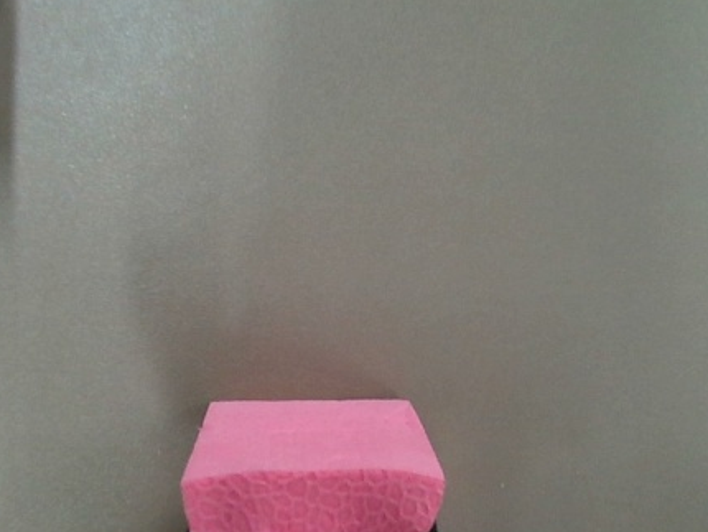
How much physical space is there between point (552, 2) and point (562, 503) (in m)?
0.16

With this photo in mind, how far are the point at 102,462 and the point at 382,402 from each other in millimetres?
84

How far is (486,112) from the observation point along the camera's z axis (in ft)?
0.64

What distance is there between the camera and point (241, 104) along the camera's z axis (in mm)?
184

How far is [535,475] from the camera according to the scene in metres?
0.20

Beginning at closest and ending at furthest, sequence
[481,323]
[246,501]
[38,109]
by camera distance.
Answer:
[246,501] → [38,109] → [481,323]

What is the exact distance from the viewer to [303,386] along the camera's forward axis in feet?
0.63

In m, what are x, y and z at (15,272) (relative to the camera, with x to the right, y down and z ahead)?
(-0.094, 0.002, 0.176)

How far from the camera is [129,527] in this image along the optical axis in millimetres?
184

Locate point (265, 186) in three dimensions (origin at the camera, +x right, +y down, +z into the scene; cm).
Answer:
(-2.5, -2.3, 18.6)

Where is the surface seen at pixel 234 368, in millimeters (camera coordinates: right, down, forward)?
(-35, 30, 187)

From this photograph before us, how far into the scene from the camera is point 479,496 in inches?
7.88

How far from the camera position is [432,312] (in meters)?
0.20

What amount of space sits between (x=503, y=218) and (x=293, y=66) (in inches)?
3.00

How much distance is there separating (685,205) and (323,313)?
0.398 feet

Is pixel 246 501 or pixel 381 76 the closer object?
pixel 246 501

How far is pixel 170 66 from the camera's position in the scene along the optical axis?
0.592 ft

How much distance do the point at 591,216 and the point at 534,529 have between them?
10.3cm

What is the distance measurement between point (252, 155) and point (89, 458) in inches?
3.94

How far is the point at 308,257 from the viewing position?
0.19 m

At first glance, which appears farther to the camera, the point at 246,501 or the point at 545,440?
the point at 545,440

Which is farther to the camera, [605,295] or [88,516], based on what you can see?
[605,295]

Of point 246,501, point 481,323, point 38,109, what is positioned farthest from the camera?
point 481,323
